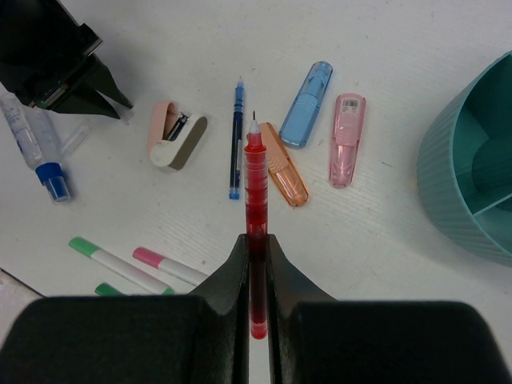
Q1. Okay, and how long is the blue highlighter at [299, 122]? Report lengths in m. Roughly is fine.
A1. around 0.09 meters

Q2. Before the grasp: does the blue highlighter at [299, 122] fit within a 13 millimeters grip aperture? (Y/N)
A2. N

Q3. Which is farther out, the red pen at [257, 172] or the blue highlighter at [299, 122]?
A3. the blue highlighter

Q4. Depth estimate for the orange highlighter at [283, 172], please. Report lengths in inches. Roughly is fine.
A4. around 11 inches

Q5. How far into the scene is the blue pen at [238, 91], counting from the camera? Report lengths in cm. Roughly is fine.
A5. around 31 centimeters

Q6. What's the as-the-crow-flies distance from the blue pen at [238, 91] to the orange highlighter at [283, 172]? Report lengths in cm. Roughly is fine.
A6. around 9 centimeters

